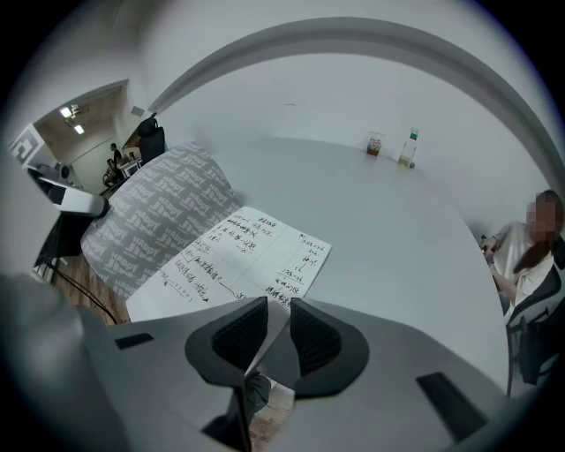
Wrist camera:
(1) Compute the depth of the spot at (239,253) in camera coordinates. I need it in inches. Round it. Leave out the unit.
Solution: 6
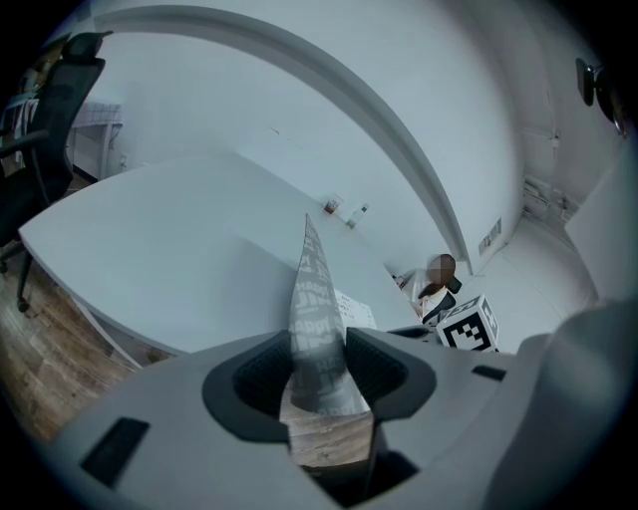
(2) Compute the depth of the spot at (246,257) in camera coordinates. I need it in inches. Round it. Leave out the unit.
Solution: 8
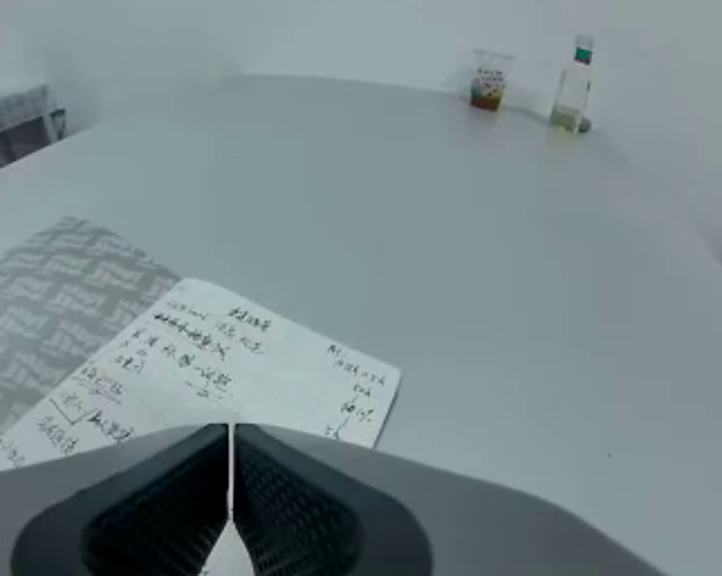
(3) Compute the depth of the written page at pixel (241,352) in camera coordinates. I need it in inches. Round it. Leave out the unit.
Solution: 7
